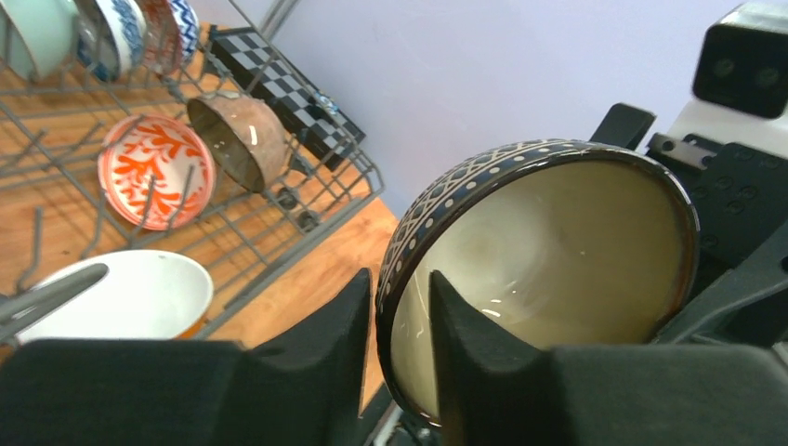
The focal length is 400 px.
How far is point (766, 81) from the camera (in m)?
0.182
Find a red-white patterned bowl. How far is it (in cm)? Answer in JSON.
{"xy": [154, 146], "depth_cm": 42.1}
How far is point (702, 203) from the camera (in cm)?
19.0
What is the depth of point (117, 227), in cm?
40.2
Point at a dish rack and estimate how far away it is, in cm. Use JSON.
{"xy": [256, 231], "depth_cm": 54.0}
